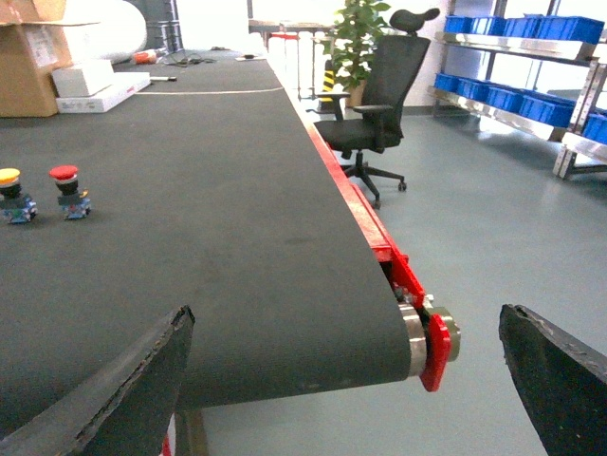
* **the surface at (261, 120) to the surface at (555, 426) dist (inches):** 44.9
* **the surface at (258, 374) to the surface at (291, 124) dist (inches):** 33.4
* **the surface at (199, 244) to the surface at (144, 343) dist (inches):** 18.8
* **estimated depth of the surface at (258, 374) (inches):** 15.4
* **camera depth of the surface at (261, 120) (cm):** 113.7
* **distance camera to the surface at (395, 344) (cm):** 41.7
